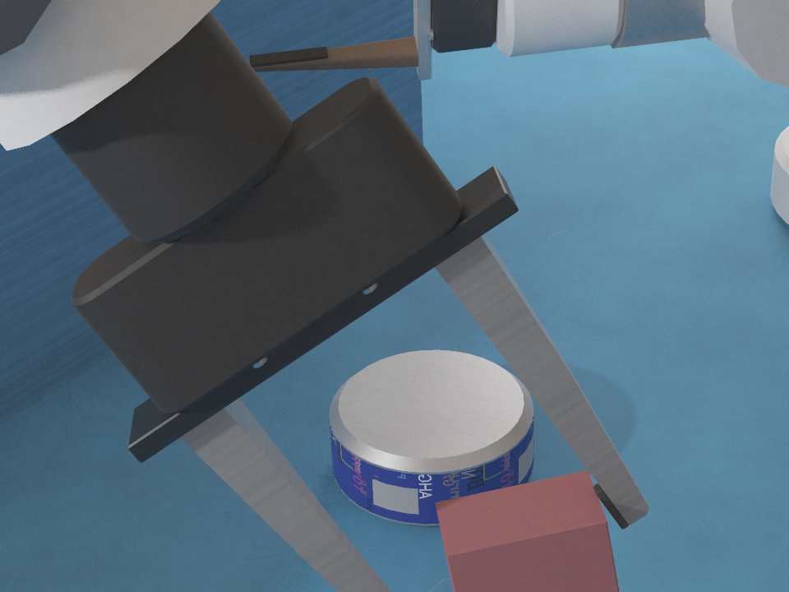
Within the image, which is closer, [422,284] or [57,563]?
[57,563]

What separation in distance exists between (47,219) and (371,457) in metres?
0.187

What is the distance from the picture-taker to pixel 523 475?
0.698 m

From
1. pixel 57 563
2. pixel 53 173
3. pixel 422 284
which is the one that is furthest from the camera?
pixel 422 284

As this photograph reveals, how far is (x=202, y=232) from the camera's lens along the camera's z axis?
0.413 metres

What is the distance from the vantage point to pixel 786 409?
748 mm

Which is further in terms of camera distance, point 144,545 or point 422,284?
point 422,284

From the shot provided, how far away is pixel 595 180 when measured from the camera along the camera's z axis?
0.934 meters

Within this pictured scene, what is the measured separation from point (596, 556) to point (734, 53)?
0.319m

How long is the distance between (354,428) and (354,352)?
0.114m

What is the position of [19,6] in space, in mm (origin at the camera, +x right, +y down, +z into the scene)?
(-79, -61, 357)

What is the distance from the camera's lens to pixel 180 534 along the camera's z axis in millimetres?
692

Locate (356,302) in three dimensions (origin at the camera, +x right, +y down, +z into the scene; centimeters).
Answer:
(-1.0, 0.2, 42.6)

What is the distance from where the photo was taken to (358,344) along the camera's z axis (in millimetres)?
805

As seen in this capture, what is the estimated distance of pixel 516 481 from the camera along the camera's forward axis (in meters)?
0.692

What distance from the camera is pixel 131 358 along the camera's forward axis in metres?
0.425

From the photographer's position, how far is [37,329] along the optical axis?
76.1cm

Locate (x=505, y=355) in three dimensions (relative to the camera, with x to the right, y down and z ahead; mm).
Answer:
(29, 15, 441)

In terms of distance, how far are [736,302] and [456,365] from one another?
0.173 metres

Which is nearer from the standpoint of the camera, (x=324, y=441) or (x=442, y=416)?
(x=442, y=416)

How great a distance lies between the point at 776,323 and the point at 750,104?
240 millimetres

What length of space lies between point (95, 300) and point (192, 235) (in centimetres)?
2.9

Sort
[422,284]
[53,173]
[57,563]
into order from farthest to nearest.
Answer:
[422,284] → [53,173] → [57,563]
